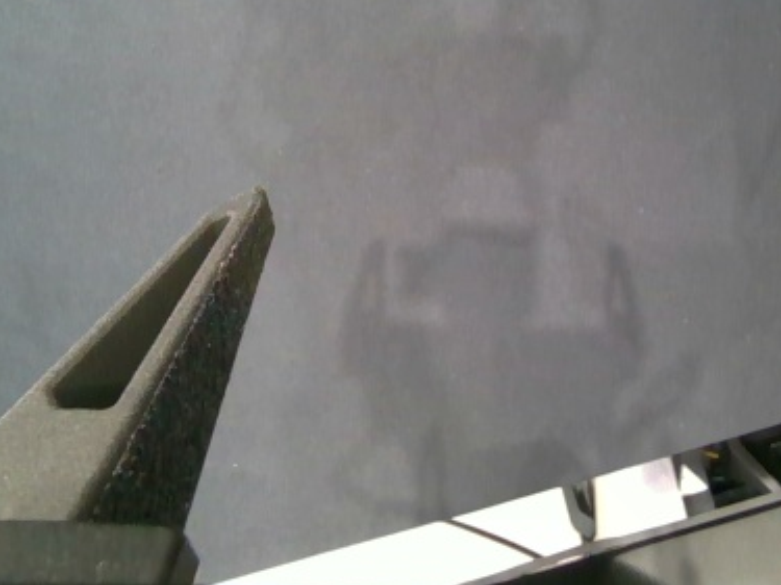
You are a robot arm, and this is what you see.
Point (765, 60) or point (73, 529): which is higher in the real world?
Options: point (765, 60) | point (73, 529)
point (73, 529)
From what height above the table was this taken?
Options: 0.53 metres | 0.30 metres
0.30 metres
